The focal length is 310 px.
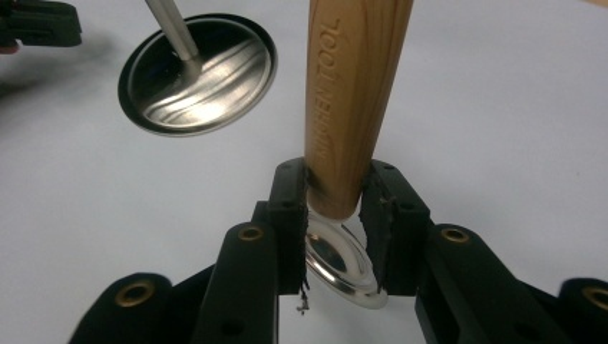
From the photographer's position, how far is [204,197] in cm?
22.9

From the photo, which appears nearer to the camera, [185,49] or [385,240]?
[385,240]

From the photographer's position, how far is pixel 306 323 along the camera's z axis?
185 mm

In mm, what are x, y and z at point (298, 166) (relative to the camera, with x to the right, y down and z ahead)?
(-1, -1, 101)

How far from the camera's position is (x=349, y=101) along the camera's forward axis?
7.9 cm

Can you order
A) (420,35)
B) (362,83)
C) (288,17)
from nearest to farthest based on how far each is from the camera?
(362,83)
(420,35)
(288,17)

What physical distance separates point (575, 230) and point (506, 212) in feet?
0.130

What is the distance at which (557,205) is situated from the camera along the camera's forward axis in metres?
0.202

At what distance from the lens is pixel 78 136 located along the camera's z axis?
0.266 meters

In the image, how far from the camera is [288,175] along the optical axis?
0.307ft

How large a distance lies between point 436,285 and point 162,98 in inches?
10.58

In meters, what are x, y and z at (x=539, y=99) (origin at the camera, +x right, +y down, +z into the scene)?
(0.182, -0.055, 0.238)

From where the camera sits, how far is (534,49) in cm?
26.0

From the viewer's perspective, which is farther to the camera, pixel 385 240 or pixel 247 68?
pixel 247 68

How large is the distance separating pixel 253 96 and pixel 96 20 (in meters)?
0.221

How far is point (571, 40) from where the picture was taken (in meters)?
0.260

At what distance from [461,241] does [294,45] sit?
0.261 meters

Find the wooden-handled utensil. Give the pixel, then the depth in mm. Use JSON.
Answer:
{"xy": [352, 93], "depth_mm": 77}
